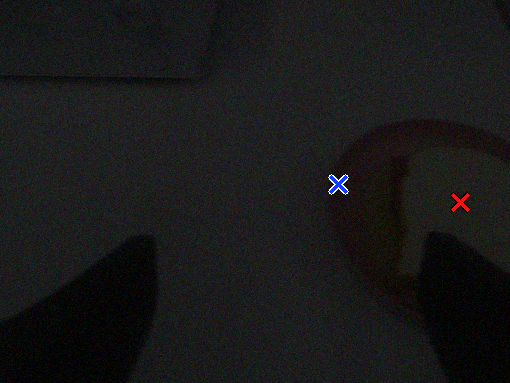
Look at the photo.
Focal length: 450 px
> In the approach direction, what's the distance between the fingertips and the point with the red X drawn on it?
Roughly 21.9 centimetres ahead of the tips.
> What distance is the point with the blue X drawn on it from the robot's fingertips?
It's 29.7 centimetres.
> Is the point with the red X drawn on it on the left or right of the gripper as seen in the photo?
I'm going with right.
